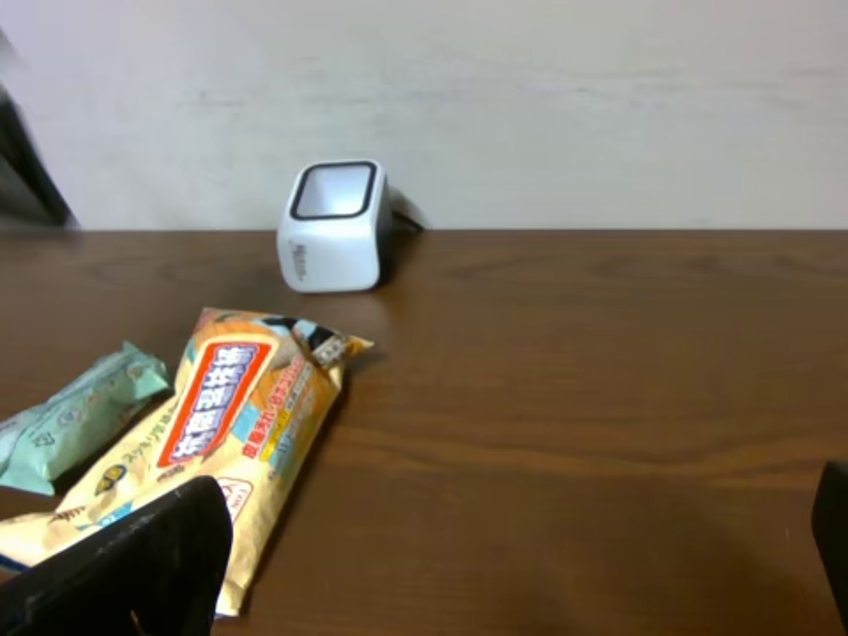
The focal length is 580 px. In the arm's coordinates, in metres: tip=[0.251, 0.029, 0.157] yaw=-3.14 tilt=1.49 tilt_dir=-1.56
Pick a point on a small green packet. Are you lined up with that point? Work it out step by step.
Small green packet: pixel (30, 447)
Going straight down, the gripper lands: below the picture
Error right in the picture ≈ -0.278 m
Error up in the picture ≈ 0.171 m
Picture right, in the arm's axes = (cos(yaw), sin(yaw)) = (cos(-3.14), sin(-3.14)) = (-1.000, -0.002)
Picture up, in the arm's axes = (-sin(yaw), cos(yaw)) = (0.002, -1.000)
Move = error right * picture right + error up * picture up = -0.278 * (-1.000, -0.002) + 0.171 * (0.002, -1.000) = (0.278, -0.170) m
Goal = tip + move = (0.251, 0.029) + (0.278, -0.170) = (0.529, -0.141) m
Length of the move = sqrt(0.278^2 + (-0.170)^2) = 0.326 m
Lined up (within 0.02 m)? 0.326 >= 0.02, so no
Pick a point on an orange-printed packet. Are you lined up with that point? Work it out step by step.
Orange-printed packet: pixel (230, 431)
Going straight down, the gripper lands: below the picture
Error right in the picture ≈ -0.158 m
Error up in the picture ≈ 0.166 m
Picture right, in the arm's axes = (cos(yaw), sin(yaw)) = (cos(-3.14), sin(-3.14)) = (-1.000, -0.002)
Picture up, in the arm's axes = (-sin(yaw), cos(yaw)) = (0.002, -1.000)
Move = error right * picture right + error up * picture up = -0.158 * (-1.000, -0.002) + 0.166 * (0.002, -1.000) = (0.158, -0.166) m
Goal = tip + move = (0.251, 0.029) + (0.158, -0.166) = (0.409, -0.137) m
Length of the move = sqrt(0.158^2 + (-0.166)^2) = 0.229 m
Lined up (within 0.02 m)? 0.229 >= 0.02, so no
